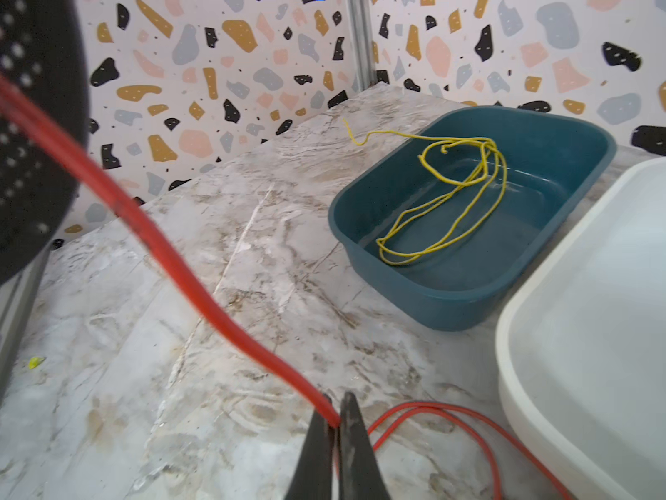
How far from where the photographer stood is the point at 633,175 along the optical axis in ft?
0.67

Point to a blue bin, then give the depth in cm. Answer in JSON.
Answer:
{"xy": [453, 311], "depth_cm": 18.9}

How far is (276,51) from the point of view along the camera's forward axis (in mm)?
559

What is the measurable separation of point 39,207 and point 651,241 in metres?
0.38

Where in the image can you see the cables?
(185, 275)

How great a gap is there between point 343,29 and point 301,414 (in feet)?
2.23

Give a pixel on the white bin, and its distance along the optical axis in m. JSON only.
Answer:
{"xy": [591, 346], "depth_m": 0.196}

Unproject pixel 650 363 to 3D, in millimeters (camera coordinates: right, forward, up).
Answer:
(207, 182, -69)

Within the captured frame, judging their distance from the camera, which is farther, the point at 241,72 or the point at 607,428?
the point at 241,72

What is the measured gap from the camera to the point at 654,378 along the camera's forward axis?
17.7cm

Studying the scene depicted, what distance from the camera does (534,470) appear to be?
16.4 cm

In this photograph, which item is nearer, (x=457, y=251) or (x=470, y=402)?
(x=470, y=402)

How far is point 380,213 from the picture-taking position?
315 millimetres

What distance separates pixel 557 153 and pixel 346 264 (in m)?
0.24

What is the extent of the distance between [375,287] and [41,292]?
47.6cm

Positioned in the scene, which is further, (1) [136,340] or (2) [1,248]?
(1) [136,340]

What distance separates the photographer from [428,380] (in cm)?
20.9

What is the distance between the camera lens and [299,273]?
1.013 feet

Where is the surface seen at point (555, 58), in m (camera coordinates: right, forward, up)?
(0.285, 0.354, 0.229)

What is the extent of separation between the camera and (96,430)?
247 millimetres
